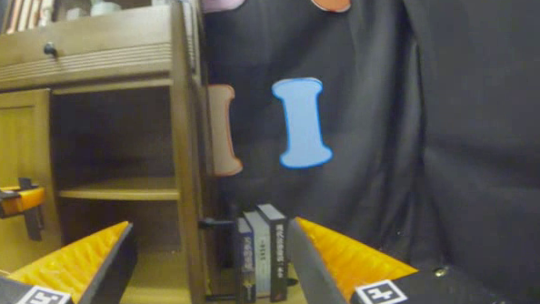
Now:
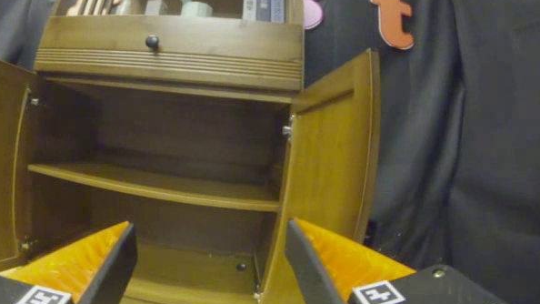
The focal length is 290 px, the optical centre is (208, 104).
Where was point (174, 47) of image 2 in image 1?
[70, 49]
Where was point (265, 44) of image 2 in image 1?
[152, 29]
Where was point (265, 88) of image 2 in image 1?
[154, 73]
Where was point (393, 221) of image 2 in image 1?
[364, 192]
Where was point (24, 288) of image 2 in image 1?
on the gripper
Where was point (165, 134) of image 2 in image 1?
[105, 137]
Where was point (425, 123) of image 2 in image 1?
[376, 84]
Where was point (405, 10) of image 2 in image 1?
out of view
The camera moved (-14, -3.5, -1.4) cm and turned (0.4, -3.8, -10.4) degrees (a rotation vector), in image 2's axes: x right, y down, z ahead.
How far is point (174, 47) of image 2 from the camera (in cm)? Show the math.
Same point in image 1: (70, 49)
Lens distortion: too large to triangulate
Depth ≈ 52.6 cm
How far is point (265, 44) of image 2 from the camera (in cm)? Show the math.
Same point in image 1: (152, 29)
Lens distortion: too large to triangulate
Depth ≈ 51.4 cm
